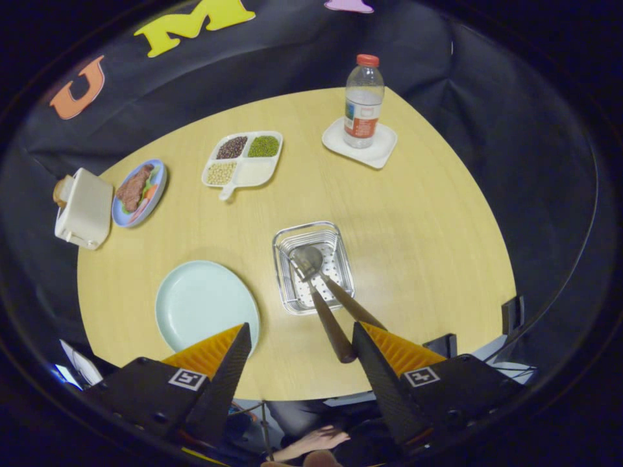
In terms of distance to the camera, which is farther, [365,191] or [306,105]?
[306,105]

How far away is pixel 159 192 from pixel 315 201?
342 millimetres

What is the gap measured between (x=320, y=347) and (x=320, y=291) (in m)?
0.097

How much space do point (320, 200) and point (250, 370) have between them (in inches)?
13.42

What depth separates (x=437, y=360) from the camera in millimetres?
70

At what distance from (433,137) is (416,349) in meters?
0.492

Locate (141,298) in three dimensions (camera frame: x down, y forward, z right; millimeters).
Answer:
(151, 301, -350)

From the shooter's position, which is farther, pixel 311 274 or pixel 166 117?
pixel 166 117

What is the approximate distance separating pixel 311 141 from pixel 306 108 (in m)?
0.158

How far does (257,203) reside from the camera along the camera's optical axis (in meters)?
0.349

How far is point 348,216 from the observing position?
1.067 ft

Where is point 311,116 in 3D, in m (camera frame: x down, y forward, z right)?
(-0.324, 0.430, 0.001)

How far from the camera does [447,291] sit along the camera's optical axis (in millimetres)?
262

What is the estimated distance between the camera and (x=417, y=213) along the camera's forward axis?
314 mm

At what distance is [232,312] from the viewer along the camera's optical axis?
10.83 inches

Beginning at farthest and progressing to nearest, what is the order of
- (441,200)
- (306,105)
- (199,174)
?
(306,105) > (199,174) > (441,200)

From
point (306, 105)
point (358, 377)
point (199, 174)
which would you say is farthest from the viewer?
point (306, 105)

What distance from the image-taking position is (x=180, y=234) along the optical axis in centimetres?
34.3

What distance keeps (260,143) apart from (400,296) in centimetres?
41.6

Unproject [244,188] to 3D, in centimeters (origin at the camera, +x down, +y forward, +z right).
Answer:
(-9.6, 36.5, -12.2)

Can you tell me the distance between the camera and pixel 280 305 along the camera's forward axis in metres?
0.285

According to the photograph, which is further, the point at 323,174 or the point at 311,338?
the point at 323,174

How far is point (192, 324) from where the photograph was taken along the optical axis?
27.1 centimetres
